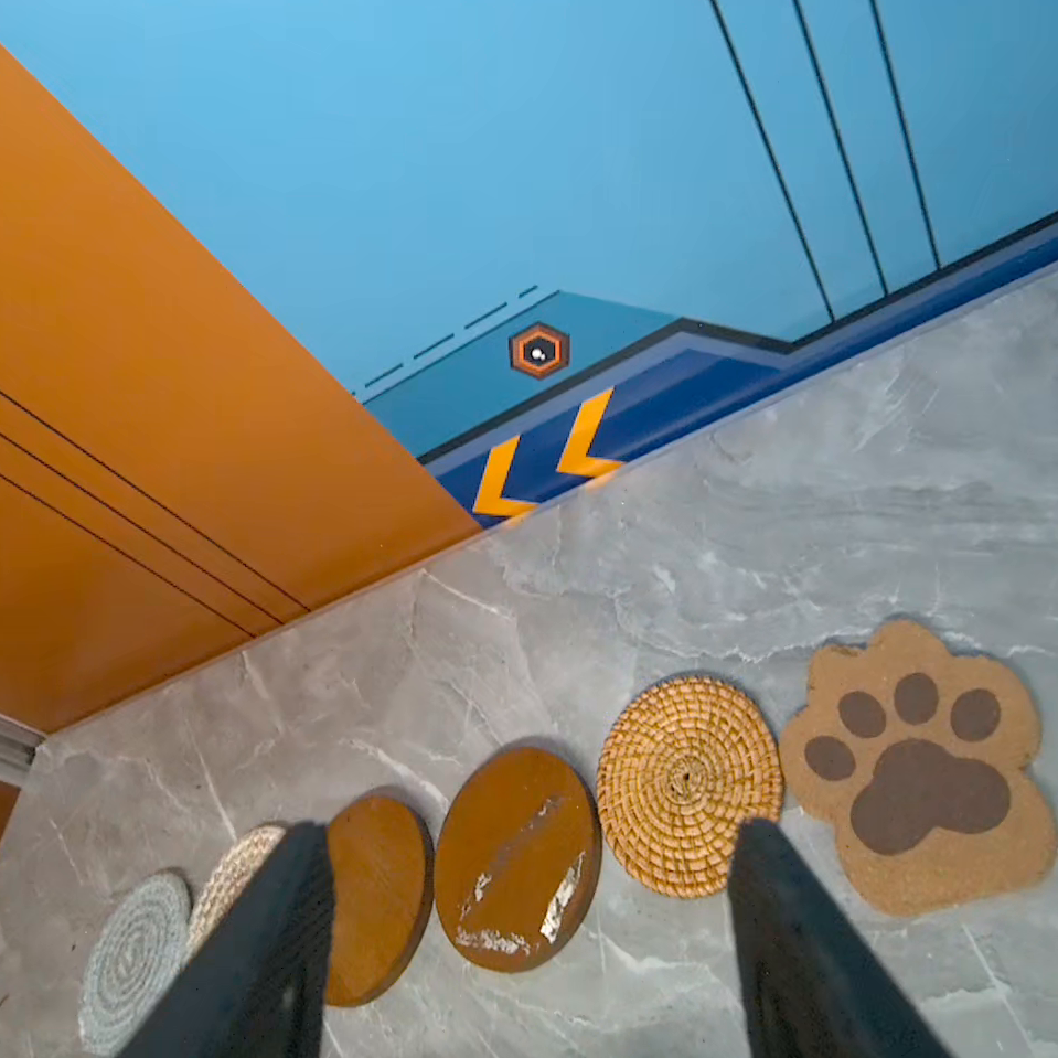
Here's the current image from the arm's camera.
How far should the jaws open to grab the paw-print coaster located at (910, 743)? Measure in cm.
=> Looks like 11.2 cm.
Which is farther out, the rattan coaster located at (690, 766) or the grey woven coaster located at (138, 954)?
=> the grey woven coaster
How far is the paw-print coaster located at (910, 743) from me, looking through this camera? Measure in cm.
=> Roughly 35.6 cm.
